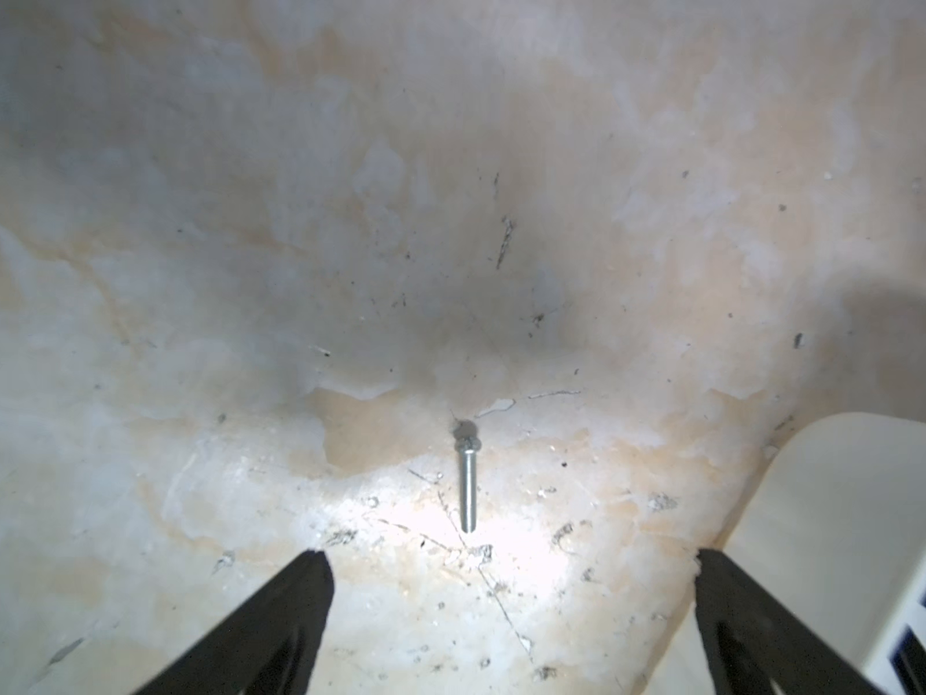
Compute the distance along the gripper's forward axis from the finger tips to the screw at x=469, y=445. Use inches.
About 1.8 inches.
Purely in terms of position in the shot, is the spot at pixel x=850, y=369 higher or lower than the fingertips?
Higher.
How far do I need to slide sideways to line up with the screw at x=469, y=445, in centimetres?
1.8 centimetres left.
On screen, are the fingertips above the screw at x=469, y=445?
No.
